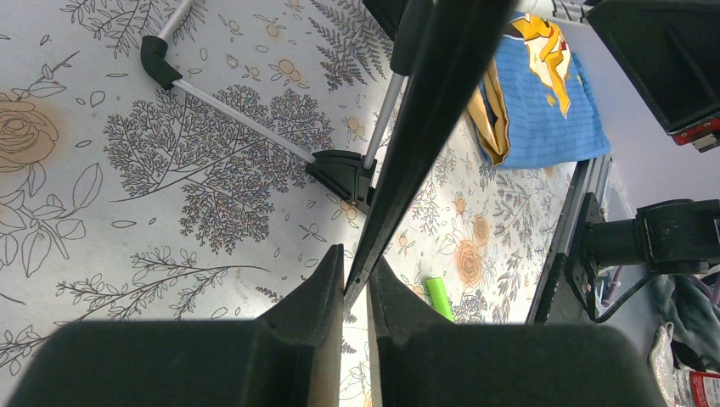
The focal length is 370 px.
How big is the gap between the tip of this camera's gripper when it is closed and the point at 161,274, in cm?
9.0

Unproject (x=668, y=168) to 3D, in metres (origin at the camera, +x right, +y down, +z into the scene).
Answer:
(0.592, -0.075, 0.696)

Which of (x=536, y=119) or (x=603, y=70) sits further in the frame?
(x=603, y=70)

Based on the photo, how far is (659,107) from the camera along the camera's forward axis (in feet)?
0.660

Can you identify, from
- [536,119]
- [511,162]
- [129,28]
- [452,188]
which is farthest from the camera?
[536,119]

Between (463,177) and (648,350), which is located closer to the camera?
(463,177)

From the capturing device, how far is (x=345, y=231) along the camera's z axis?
0.240 meters

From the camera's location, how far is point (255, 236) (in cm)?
19.7

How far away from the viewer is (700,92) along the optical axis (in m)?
0.192

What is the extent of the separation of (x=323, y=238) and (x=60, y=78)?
147mm

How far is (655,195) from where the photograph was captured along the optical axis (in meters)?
0.735

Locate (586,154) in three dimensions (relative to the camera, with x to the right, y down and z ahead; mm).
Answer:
(372, -87, 601)

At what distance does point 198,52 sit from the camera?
19.5 centimetres

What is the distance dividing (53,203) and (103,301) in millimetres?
44

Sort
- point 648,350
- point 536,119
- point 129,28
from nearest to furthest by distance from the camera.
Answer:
point 129,28, point 536,119, point 648,350

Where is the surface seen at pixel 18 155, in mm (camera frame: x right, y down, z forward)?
(-132, -20, 139)

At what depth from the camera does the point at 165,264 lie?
165 mm

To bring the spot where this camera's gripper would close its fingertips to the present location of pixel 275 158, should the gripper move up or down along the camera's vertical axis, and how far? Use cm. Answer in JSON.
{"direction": "up", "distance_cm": 4.7}

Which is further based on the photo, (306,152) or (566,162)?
(566,162)

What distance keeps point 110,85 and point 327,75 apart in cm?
13.4

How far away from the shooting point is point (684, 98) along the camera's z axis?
19.6 cm

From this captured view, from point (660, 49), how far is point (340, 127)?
185 mm

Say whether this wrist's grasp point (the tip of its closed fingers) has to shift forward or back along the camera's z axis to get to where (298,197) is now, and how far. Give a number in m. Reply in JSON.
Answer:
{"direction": "forward", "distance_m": 0.071}

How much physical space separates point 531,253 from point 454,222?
151 mm

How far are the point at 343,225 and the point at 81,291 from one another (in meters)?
0.140

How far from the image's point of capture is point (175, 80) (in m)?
0.181

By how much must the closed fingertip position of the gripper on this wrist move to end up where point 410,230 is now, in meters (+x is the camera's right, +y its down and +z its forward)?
(0.040, -0.001, 0.134)
